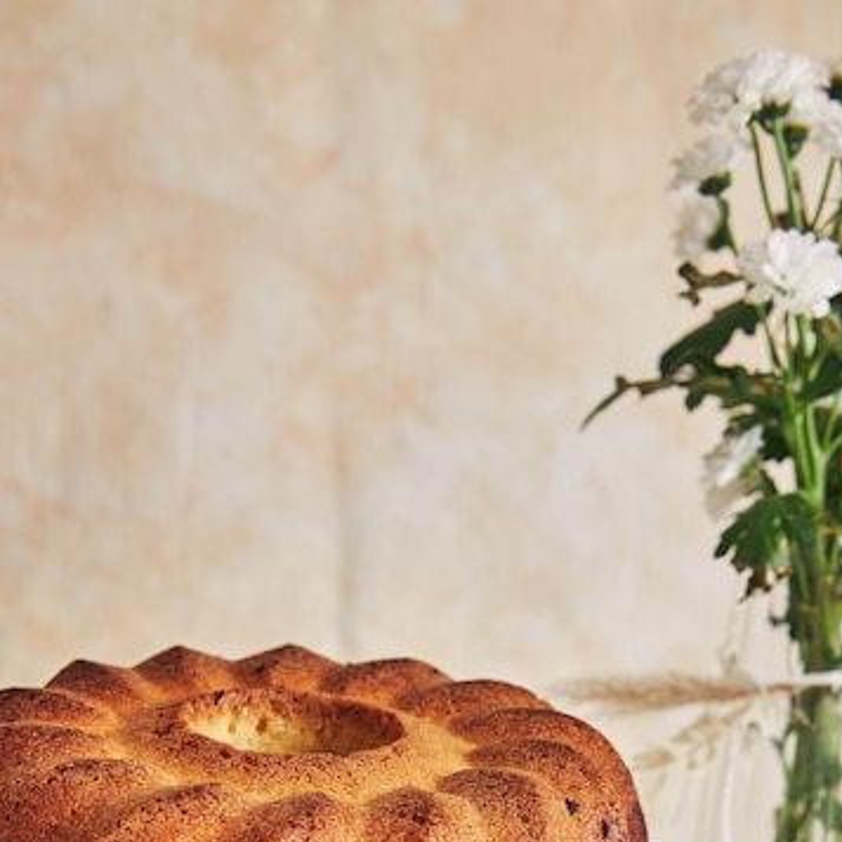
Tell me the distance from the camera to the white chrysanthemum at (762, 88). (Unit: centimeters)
Roughly 107.5cm from the viewpoint.
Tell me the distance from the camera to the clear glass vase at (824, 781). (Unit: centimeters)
Roughly 115.7cm from the viewpoint.
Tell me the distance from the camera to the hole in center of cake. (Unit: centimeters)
Roughly 100.5cm from the viewpoint.
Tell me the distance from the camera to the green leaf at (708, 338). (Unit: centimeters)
Roughly 111.4cm from the viewpoint.
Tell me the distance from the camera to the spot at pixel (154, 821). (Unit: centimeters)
Roughly 90.0cm from the viewpoint.
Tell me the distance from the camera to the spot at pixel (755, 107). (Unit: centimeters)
Roughly 107.9cm from the viewpoint.
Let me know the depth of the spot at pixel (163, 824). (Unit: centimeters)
Roughly 89.9cm.
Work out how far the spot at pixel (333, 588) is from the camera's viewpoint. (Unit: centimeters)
Estimated at 144.5cm.
